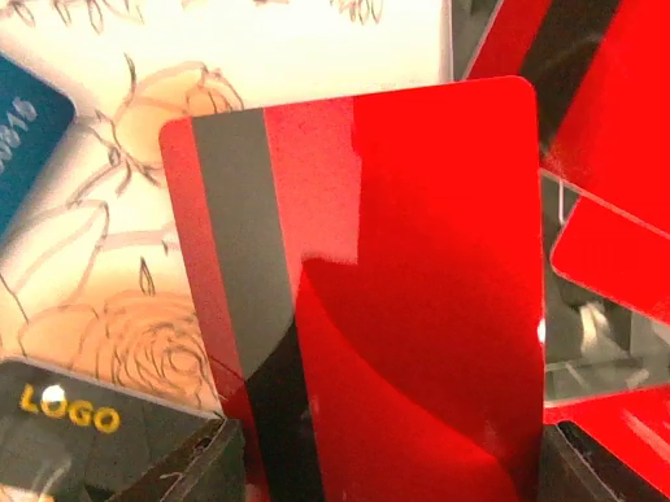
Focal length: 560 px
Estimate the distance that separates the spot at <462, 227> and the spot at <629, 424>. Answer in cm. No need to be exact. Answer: about 7 centimetres
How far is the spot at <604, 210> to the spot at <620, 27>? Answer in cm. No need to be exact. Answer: about 3 centimetres
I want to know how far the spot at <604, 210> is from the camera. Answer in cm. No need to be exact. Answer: about 10 centimetres
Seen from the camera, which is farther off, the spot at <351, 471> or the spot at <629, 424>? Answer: the spot at <629, 424>
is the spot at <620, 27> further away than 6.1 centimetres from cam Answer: yep
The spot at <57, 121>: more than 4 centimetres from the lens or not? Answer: yep
